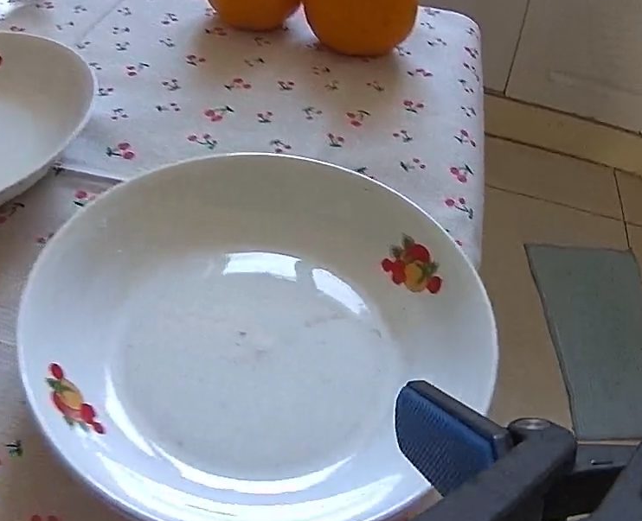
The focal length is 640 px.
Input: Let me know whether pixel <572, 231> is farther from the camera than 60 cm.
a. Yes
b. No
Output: a
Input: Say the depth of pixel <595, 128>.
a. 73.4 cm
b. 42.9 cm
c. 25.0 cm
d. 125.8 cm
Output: d
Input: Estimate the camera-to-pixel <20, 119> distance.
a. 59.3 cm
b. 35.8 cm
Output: b
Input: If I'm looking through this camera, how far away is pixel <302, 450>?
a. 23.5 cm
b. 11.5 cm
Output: a
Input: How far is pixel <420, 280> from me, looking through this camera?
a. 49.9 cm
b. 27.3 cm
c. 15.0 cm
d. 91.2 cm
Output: b
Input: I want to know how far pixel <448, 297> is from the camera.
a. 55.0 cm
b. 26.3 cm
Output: b
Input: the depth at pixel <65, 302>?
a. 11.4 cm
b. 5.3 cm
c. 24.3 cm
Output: c
